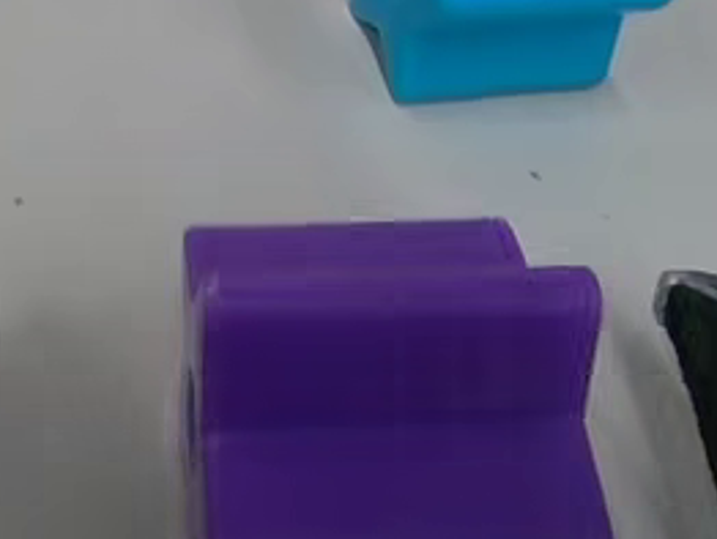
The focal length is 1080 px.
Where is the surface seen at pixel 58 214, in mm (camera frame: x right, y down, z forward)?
(-34, -6, 119)

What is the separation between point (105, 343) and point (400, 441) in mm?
38

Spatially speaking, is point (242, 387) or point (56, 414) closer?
point (242, 387)

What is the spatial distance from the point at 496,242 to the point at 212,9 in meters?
0.074

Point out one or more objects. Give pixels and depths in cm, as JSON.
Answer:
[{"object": "purple block", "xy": [395, 414], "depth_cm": 8.4}]

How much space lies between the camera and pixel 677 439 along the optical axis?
0.110 metres

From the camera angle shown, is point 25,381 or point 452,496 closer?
point 452,496

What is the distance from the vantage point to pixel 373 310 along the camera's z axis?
80 mm

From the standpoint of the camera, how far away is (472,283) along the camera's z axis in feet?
0.265

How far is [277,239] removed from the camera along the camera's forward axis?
0.088 meters

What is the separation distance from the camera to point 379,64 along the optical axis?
0.146 meters

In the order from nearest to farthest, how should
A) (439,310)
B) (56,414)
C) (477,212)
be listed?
(439,310) → (56,414) → (477,212)

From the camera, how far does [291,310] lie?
7.9cm

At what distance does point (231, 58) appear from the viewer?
143 mm

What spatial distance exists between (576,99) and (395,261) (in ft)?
0.231

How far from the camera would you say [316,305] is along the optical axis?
0.080 metres

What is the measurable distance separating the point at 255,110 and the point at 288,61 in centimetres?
1.1

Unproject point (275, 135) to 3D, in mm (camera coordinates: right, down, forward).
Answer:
(-11, -17, 135)
